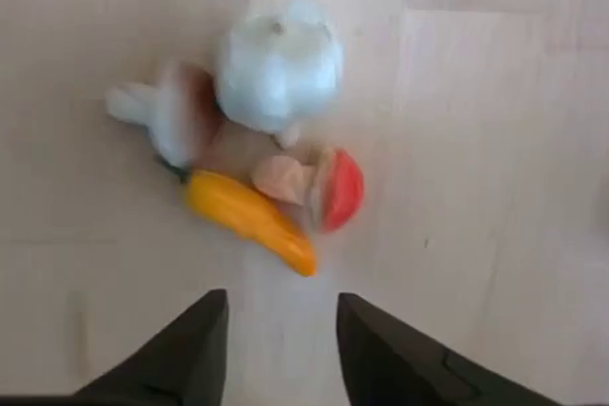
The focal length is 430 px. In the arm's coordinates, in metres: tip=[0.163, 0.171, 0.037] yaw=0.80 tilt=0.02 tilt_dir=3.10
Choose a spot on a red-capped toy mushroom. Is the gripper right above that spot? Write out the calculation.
Red-capped toy mushroom: at (321, 186)
Spot straight below the gripper: (280, 260)
Offset right in the picture ≈ 0.011 m
Offset up in the picture ≈ 0.026 m
Picture right, in the arm's axes = (cos(yaw), sin(yaw)) = (cos(0.80), sin(0.80)) = (0.697, 0.717)
Picture up, in the arm's axes = (-sin(yaw), cos(yaw)) = (-0.717, 0.697)
Move = offset right × picture right + offset up × picture up = 0.011 × (0.697, 0.717) + 0.026 × (-0.717, 0.697) = (-0.011, 0.026) m
New position = tip + move = (0.163, 0.171) + (-0.011, 0.026) = (0.152, 0.197) m
Distance to move = √((-0.011)² + 0.026²) = 0.028 m
Lined up (within 0.02 m)? 0.028 ≥ 0.02, so no
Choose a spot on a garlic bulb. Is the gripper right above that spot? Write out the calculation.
Garlic bulb: at (280, 57)
Spot straight below the gripper: (280, 260)
Offset right in the picture ≈ -0.002 m
Offset up in the picture ≈ 0.059 m
Picture right, in the arm's axes = (cos(yaw), sin(yaw)) = (cos(0.80), sin(0.80)) = (0.697, 0.717)
Picture up, in the arm's axes = (-sin(yaw), cos(yaw)) = (-0.717, 0.697)
Move = offset right × picture right + offset up × picture up = -0.002 × (0.697, 0.717) + 0.059 × (-0.717, 0.697) = (-0.044, 0.040) m
New position = tip + move = (0.163, 0.171) + (-0.044, 0.040) = (0.119, 0.211) m
Distance to move = √((-0.044)² + 0.040²) = 0.059 m
Lined up (within 0.02 m)? 0.059 ≥ 0.02, so no
